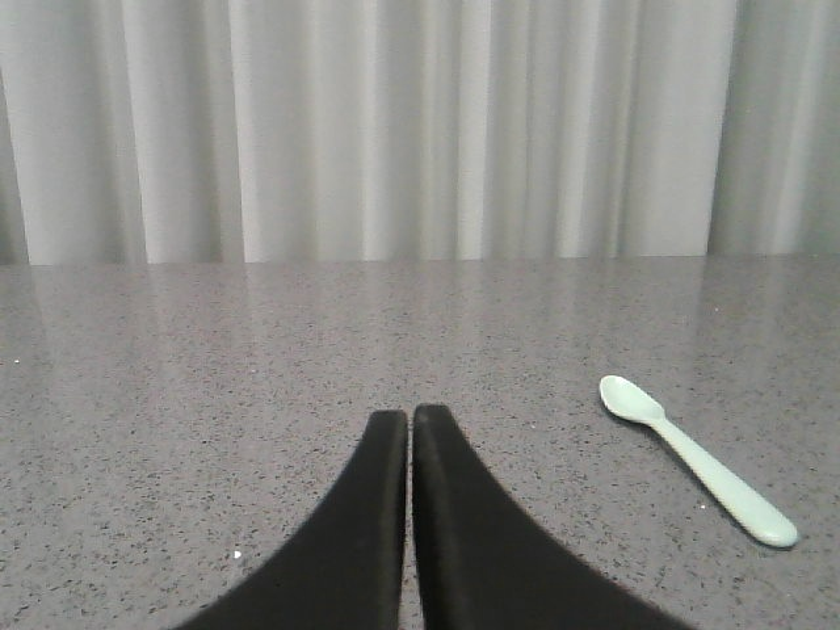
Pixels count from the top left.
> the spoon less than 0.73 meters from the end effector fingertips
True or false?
true
